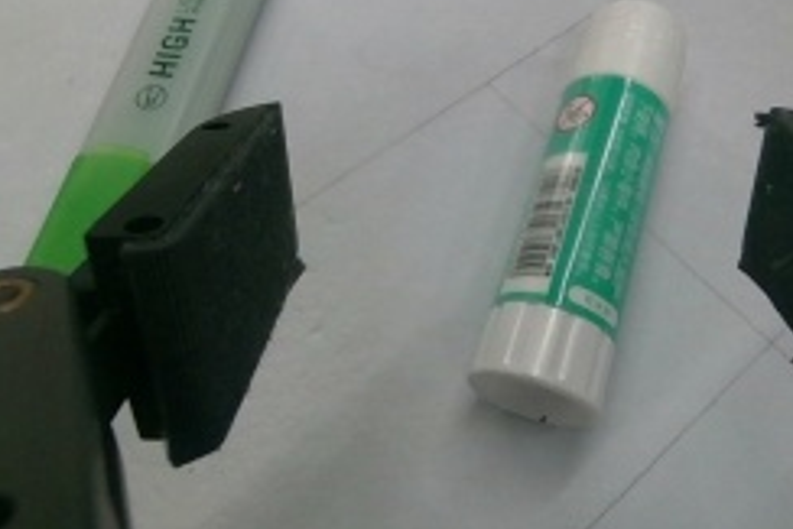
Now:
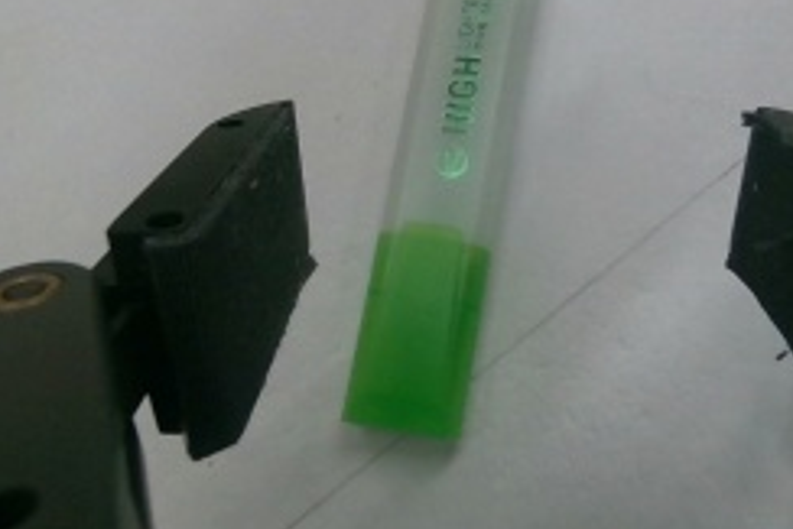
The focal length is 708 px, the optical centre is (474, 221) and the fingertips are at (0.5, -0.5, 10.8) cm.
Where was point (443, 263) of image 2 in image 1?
[124, 177]
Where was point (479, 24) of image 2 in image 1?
out of view
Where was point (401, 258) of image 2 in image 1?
[84, 174]
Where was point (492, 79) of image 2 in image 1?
[204, 35]
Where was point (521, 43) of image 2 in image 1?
[242, 17]
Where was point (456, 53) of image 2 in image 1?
[174, 15]
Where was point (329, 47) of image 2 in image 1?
[77, 25]
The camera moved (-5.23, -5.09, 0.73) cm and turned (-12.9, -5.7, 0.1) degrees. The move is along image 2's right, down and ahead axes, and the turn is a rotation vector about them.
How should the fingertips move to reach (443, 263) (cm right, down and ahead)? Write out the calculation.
In image 1: (124, 177)
Lens distortion: small
Corrected for the turn = (124, 177) rotated by (12.9, 5.7, -0.1) degrees = (196, 18)
Disparity in x = 196 - 443 = -247 px
Pixels from centre = 196 - 474 = -278 px
Depth = (focal length * move right - pixels from centre * move ahead) / disparity = (708 * (-5.23) - (-278) * 0.73) / (-247) = (-3702.84 - (-202.94)) / (-247) = -3499.9 / (-247) = 14.2 cm
Right of the camera = (x - centre x) * depth / focal length = (443 - 474) * 14.2 / 708 = -0.6 cm
Down from the camera = (y - centre y) * depth / focal length = (263 - 221) * 14.2 / 708 = 0.8 cm
Offset = (right, down, depth) - fingertips = (-0.6, 0.8, 14.2) - (0.5, -0.5, 10.8) = (-1.1, 1.3, 3.4) cm
If I closed now, would that point be between the fingertips? no
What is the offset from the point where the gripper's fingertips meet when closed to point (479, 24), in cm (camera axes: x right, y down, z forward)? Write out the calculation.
In image 1: out of view, so can't triangulate
Estimated depth: about 15.5 cm
Right of the camera = (x - centre x) * depth / focal length = (479 - 474) * 15.5 / 708 = 0.1 cm
Down from the camera = (y - centre y) * depth / focal length = (24 - 221) * 15.5 / 708 = -4.3 cm
Offset = (right, down, depth) - fingertips = (0.1, -4.3, 15.5) - (0.5, -0.5, 10.8) = (-0.4, -3.8, 4.7) cm
If I closed now, would that point be between the fingertips? no
